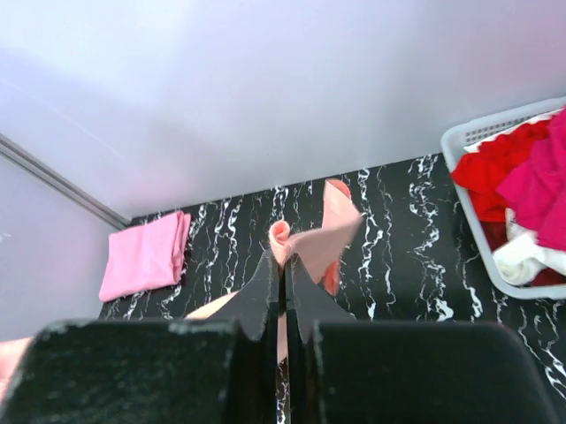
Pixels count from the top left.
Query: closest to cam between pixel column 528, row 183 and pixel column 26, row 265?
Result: pixel column 528, row 183
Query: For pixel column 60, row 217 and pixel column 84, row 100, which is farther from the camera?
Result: pixel column 60, row 217
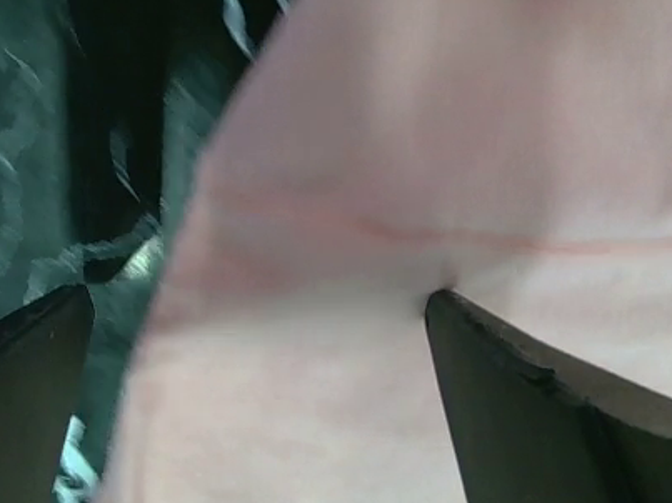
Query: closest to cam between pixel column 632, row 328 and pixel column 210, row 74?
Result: pixel column 210, row 74
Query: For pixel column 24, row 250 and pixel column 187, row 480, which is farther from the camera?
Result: pixel column 187, row 480
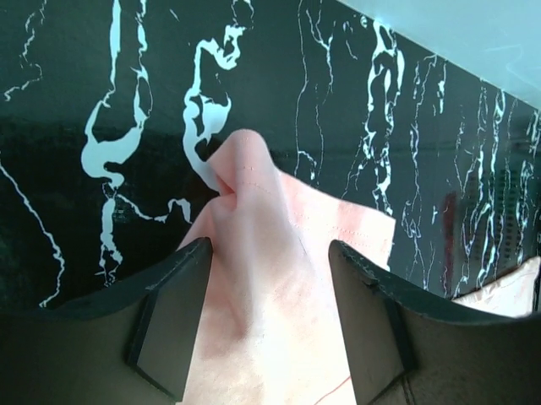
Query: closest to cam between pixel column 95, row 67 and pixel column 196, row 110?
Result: pixel column 95, row 67
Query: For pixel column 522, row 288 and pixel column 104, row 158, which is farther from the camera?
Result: pixel column 522, row 288
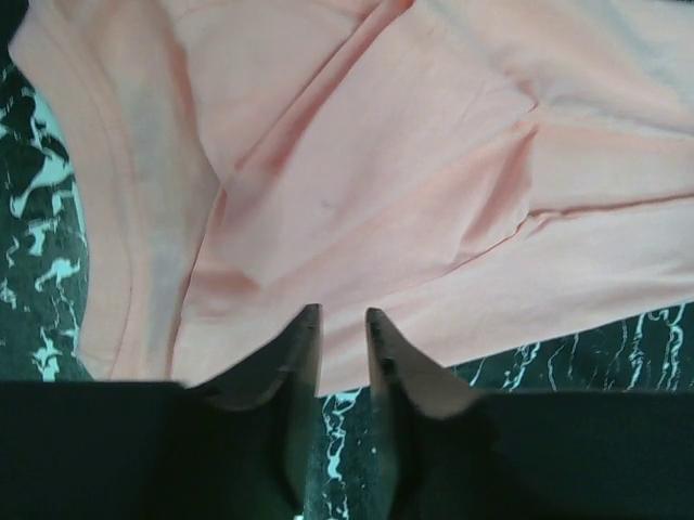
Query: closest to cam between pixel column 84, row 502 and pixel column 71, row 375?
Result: pixel column 84, row 502
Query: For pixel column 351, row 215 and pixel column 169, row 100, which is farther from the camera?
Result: pixel column 351, row 215
